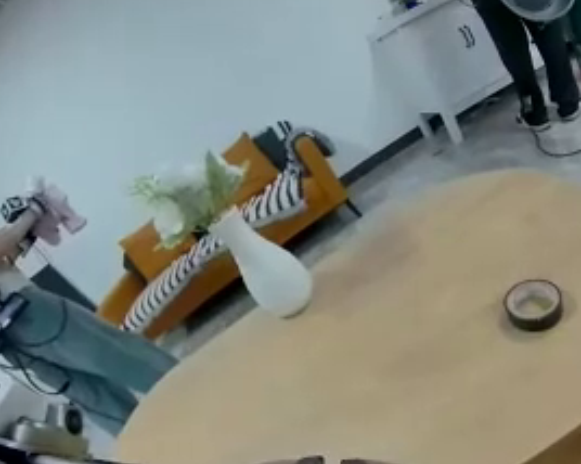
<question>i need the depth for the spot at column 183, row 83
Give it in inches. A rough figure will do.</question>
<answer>It's roughly 81 inches from the lens.</answer>
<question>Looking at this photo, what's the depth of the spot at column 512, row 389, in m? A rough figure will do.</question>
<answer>Roughly 0.22 metres.</answer>
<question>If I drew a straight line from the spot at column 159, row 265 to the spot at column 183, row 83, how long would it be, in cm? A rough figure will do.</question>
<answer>Close to 119 centimetres.</answer>
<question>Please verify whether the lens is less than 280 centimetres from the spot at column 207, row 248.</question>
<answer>yes</answer>
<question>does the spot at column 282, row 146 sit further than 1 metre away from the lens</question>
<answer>yes</answer>
